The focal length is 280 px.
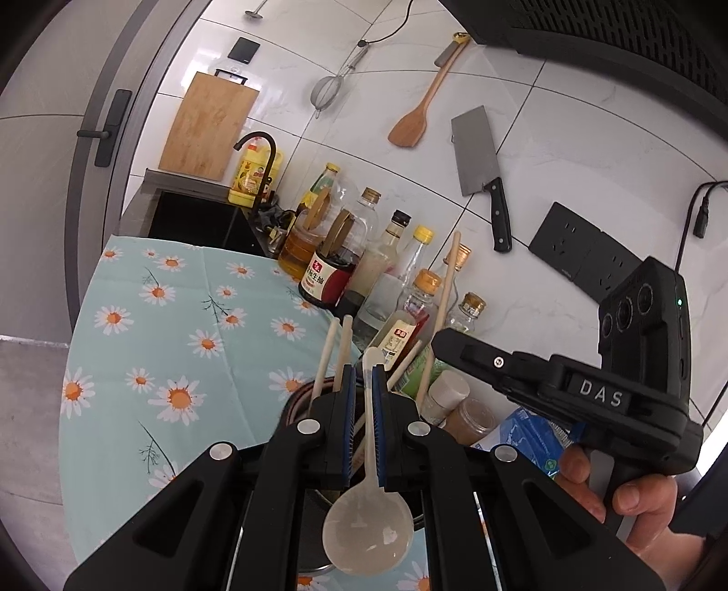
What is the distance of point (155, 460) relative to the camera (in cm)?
17.5

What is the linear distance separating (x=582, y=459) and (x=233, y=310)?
0.476 metres

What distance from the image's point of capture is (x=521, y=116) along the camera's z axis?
36.0cm

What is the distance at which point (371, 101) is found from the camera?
0.654m

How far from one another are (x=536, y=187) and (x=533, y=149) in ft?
0.240

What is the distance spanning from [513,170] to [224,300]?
21.01 inches

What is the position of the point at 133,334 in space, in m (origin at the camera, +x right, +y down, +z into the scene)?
(-0.299, 0.040, 0.270)

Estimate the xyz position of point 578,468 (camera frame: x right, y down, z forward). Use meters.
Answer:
(0.115, 0.089, 0.099)

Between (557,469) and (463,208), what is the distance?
17.24 inches

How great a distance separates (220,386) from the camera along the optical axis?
11.67 inches

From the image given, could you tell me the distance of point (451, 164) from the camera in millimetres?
471

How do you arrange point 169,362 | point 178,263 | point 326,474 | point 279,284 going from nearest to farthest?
point 326,474 → point 169,362 → point 178,263 → point 279,284

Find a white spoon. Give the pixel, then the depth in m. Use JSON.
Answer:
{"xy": [370, 522], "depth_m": 0.092}

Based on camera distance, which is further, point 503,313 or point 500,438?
point 503,313

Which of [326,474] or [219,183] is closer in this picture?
[326,474]

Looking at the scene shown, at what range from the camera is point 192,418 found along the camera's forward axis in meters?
0.240

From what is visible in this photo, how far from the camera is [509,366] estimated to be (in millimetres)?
124

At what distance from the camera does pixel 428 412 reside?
0.389 metres
